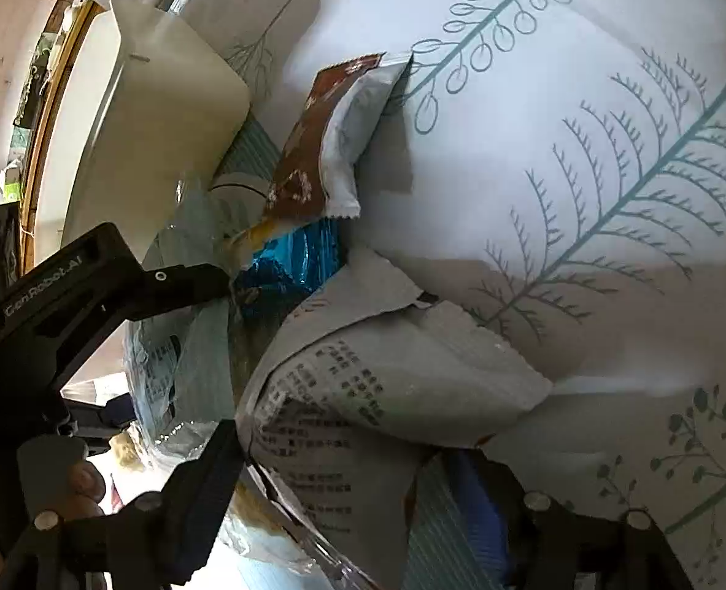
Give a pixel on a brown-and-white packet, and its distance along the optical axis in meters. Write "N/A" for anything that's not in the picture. <335, 145>, 0.12 m
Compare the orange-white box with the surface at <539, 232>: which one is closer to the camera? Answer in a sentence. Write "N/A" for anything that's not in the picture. N/A
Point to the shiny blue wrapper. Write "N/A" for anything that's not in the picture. <292, 262>
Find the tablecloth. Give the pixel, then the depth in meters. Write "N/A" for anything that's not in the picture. <617, 90>, 0.09 m
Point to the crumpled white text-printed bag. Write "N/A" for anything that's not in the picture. <372, 390>
